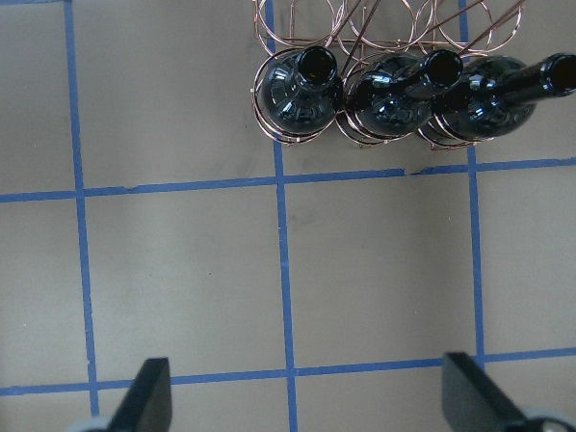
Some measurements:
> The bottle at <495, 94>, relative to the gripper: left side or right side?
right
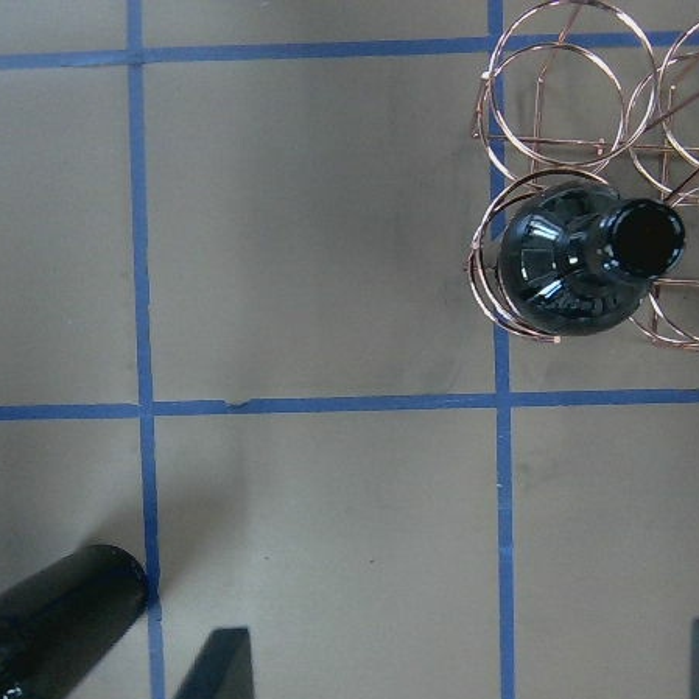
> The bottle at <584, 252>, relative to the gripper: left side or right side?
right
